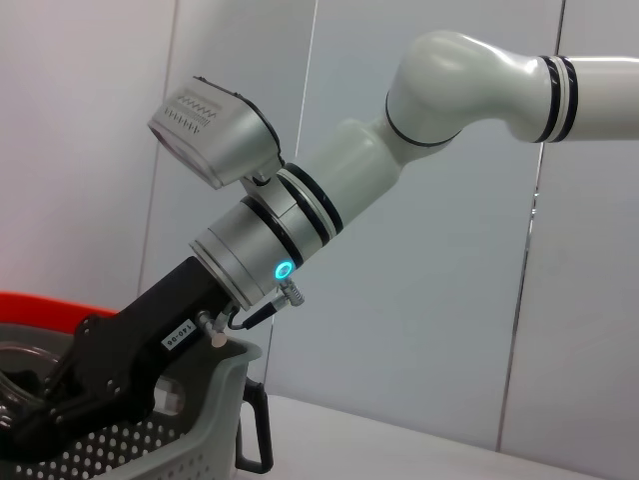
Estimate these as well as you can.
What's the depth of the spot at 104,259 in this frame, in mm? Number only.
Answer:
623
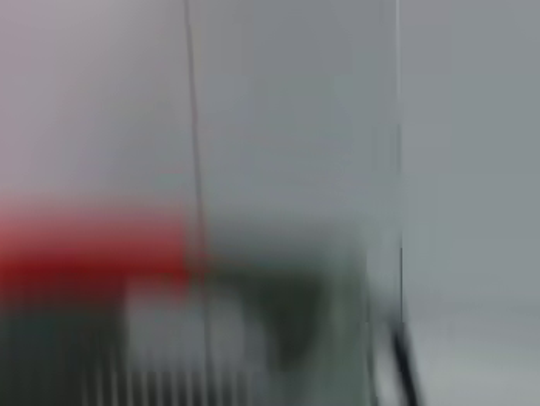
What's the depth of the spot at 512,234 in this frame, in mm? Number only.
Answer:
1003
